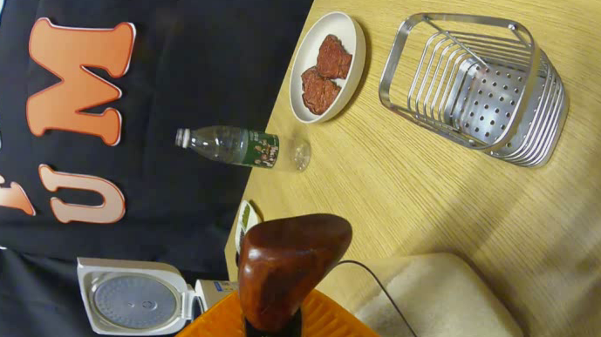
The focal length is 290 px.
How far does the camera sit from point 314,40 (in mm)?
469

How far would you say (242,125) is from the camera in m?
0.796

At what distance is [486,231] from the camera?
0.188 meters

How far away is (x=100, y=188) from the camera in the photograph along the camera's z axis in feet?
2.487

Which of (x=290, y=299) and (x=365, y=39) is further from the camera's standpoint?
(x=365, y=39)

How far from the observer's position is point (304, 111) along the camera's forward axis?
48.5 centimetres

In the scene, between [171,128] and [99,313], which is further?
[171,128]

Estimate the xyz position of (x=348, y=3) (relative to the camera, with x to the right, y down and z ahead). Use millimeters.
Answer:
(92, -322, 408)

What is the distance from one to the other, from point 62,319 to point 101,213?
549 mm

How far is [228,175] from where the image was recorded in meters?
0.894

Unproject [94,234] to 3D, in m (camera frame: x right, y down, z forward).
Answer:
(-0.809, 0.313, 0.875)

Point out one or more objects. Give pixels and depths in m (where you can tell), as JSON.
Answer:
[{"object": "cooker", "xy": [138, 297], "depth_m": 0.457}, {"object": "wooden tabletop", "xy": [547, 215]}, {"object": "water bottle", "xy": [242, 146]}, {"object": "metal chopstick holder", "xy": [476, 94], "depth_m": 0.201}, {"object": "brown wooden spoon", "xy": [287, 263], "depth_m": 0.080}]

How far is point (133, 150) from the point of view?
0.715 metres

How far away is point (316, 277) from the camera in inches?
3.37

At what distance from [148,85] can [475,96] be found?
706mm

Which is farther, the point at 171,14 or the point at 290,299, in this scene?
the point at 171,14

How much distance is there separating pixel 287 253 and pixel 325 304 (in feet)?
0.186

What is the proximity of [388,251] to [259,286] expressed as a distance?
0.798 feet
